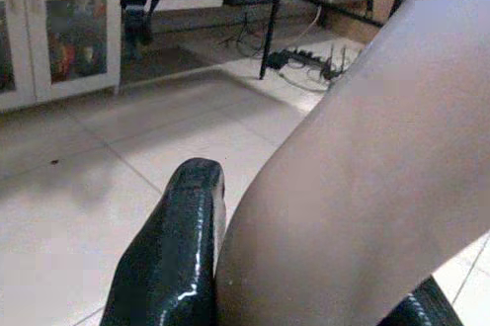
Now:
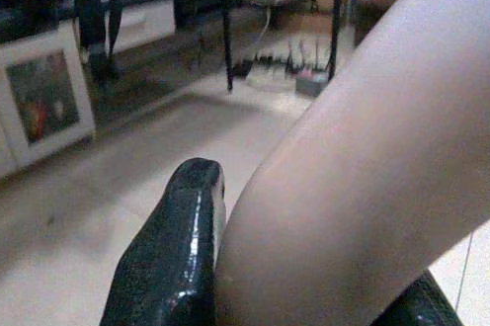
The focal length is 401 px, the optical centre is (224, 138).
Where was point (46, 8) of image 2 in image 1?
out of view
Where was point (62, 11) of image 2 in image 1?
out of view
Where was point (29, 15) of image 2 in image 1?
out of view
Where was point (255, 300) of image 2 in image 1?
moved
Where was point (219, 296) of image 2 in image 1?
on the gripper
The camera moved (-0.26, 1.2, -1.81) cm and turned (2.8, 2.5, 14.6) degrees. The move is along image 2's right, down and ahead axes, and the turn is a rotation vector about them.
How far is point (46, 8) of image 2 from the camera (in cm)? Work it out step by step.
Match in image 1: out of view, so can't triangulate
Depth by eye ≈ 58.1 cm
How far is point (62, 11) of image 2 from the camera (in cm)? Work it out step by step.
Match in image 1: out of view, so can't triangulate
Depth by eye ≈ 61.3 cm
